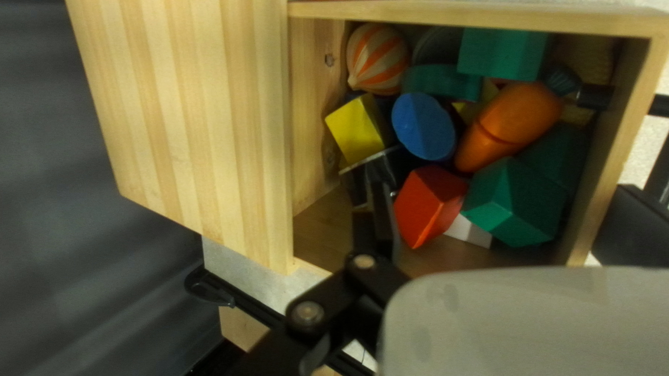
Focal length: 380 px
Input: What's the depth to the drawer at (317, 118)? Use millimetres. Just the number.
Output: 240
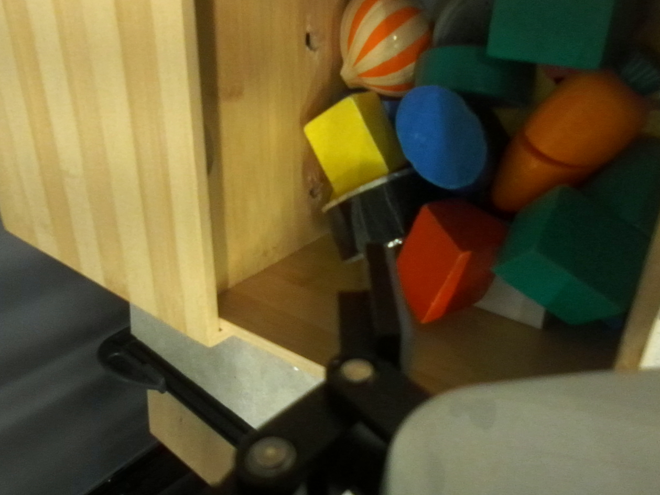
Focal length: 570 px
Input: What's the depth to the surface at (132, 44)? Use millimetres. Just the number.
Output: 216
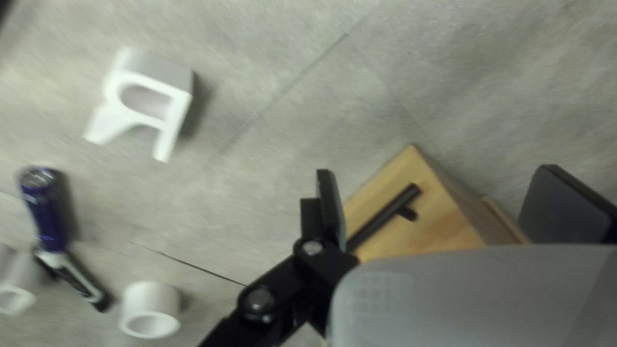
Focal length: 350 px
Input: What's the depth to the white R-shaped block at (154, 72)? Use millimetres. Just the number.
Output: 237
